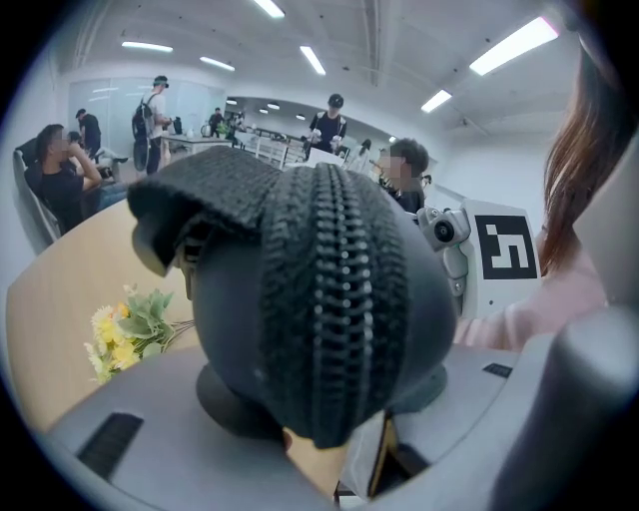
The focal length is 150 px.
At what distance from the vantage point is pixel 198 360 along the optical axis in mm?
169

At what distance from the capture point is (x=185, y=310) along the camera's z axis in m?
0.214

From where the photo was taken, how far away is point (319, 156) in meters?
1.486

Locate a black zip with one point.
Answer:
[334,298]
